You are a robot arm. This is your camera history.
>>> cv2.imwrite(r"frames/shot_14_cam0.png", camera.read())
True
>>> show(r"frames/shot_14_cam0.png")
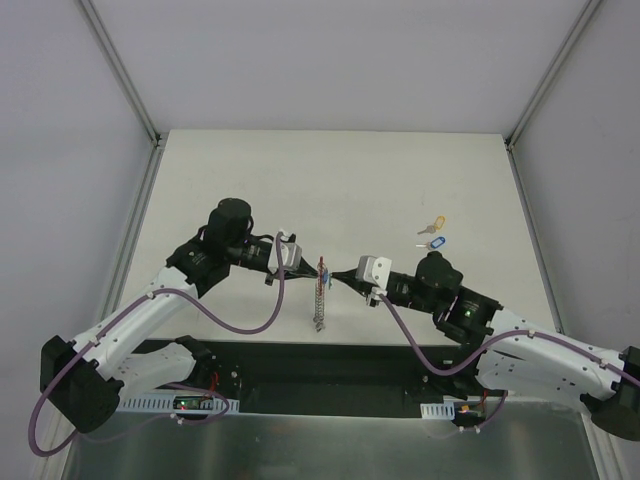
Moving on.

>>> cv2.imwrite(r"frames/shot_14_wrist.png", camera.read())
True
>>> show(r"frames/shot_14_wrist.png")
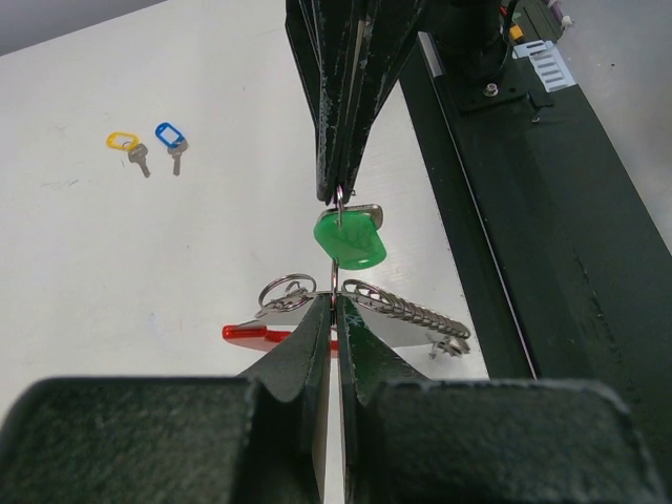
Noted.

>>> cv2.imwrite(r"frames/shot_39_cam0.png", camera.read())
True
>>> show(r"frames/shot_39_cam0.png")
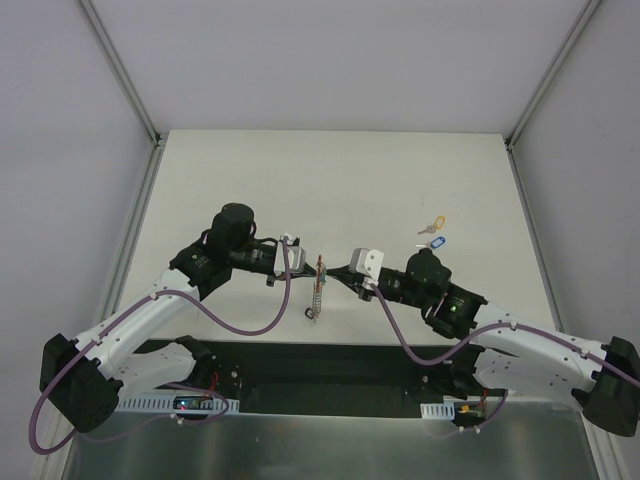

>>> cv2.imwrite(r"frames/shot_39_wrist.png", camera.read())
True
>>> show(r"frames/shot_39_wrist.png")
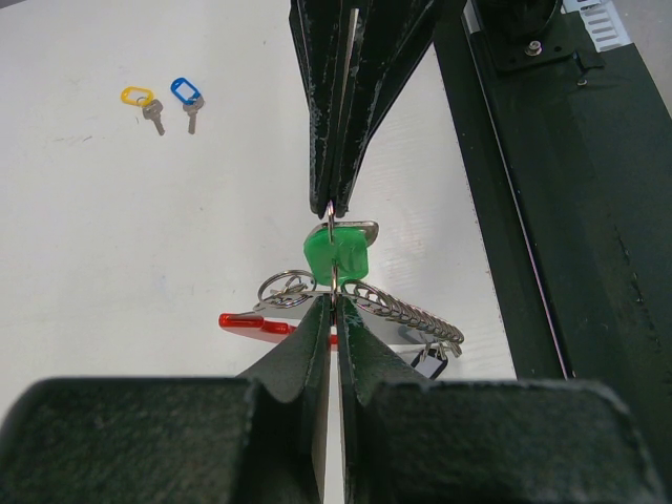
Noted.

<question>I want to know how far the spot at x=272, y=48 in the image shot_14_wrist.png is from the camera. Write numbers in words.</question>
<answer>Fifty-two centimetres.</answer>
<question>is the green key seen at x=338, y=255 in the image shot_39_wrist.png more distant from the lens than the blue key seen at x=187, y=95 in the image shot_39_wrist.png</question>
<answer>No.</answer>
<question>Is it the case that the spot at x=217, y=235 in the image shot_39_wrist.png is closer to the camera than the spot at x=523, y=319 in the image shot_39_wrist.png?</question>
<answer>No.</answer>
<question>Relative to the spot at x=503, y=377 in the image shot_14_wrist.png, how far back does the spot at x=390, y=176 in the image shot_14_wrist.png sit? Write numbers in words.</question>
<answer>Nine centimetres.</answer>
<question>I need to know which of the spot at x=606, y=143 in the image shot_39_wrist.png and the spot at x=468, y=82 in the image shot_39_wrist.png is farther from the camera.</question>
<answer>The spot at x=468, y=82 in the image shot_39_wrist.png.</answer>
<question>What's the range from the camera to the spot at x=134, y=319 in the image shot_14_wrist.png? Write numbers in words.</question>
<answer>Forty-one centimetres.</answer>
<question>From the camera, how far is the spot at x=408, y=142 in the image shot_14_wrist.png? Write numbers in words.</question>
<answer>Forty-three centimetres.</answer>
